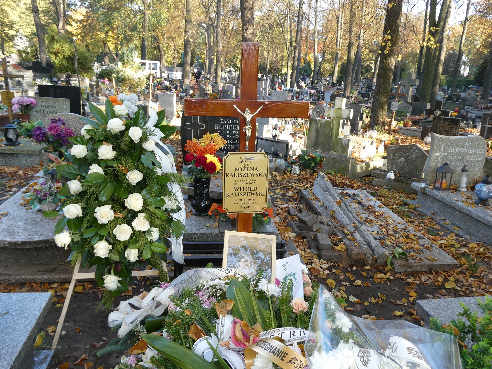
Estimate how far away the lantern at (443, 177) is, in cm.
425.0
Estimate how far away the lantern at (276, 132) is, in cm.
690.0
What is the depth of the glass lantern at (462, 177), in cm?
442.0
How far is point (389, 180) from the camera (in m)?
5.237
